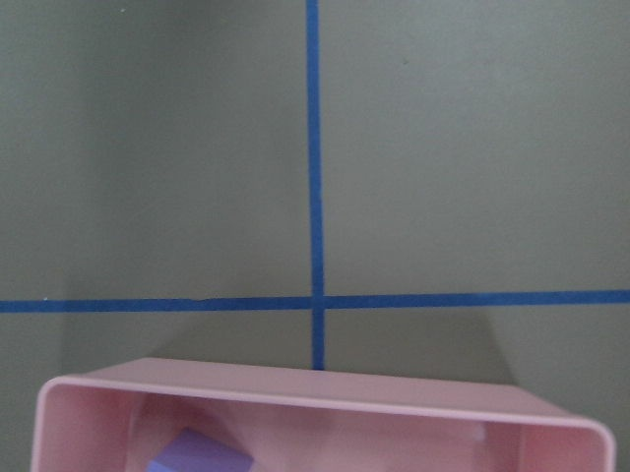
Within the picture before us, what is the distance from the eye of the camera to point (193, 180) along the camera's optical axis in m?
0.375

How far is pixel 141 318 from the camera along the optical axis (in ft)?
1.221

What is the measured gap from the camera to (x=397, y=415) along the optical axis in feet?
1.142

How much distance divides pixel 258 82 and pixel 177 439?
292 mm

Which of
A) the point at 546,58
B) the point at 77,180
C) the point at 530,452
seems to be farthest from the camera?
the point at 77,180

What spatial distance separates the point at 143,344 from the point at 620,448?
1.240 feet

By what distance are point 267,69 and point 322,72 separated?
46 mm

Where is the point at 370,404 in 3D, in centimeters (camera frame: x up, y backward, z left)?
(-9.6, -25.5, -3.1)

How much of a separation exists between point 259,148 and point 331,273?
118 millimetres

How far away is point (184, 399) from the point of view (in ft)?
1.186

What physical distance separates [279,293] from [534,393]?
0.690 feet

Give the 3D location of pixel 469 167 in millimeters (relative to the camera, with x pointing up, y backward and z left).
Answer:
(53, -358, -121)

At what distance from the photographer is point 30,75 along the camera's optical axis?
0.391 m

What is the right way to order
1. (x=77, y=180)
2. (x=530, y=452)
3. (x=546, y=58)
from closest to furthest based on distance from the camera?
(x=530, y=452)
(x=546, y=58)
(x=77, y=180)

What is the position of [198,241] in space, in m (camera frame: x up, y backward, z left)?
(-0.006, -0.372, 0.096)

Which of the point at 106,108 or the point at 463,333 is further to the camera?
the point at 106,108

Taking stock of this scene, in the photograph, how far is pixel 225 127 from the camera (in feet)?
1.230

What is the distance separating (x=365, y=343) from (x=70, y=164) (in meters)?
0.288

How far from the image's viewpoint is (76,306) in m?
0.377

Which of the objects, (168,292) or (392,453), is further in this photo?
(168,292)

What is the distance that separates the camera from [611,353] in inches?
13.47

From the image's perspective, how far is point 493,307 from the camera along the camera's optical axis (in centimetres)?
35.1

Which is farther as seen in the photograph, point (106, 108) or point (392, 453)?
point (106, 108)
